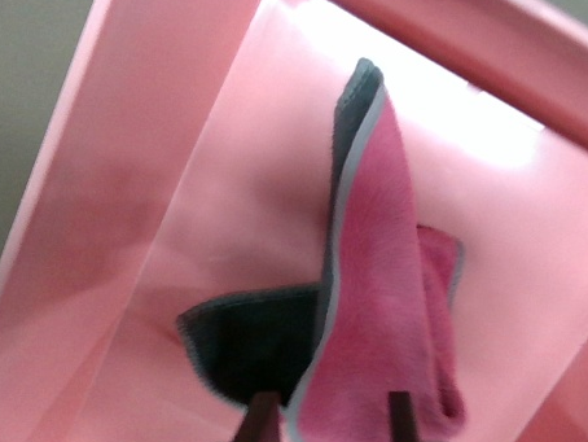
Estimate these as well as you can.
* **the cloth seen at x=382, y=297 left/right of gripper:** Right.
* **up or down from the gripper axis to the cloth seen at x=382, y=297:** Up.
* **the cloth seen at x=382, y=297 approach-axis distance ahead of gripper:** 35 mm.
